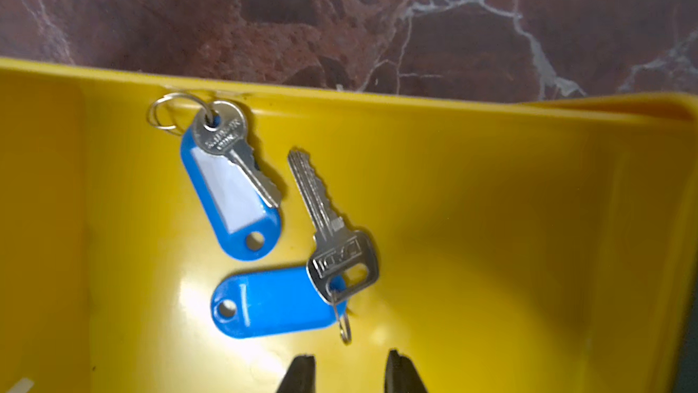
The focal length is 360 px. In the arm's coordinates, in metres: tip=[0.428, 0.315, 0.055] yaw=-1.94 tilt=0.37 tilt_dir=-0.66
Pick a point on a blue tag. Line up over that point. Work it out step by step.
Blue tag: at (267, 302)
Going straight down, the gripper lands at: (340, 304)
Error right in the image ~ -0.026 m
Error up in the image ~ 0.001 m
Image right, in the arm's axes = (cos(yaw), sin(yaw)) = (cos(-1.94), sin(-1.94)) = (-0.361, -0.933)
Image up, in the arm's axes = (-sin(yaw), cos(yaw)) = (0.933, -0.361)
Move = error right * image right + error up * image up = -0.026 * (-0.361, -0.933) + 0.001 * (0.933, -0.361) = (0.010, 0.024) m
New position = tip + move = (0.428, 0.315) + (0.010, 0.024) = (0.438, 0.339) m
Length of the move = sqrt(0.010**2 + 0.024**2) = 0.026 m
Lined up already (within 0.02 m)? 0.026 >= 0.02, so no
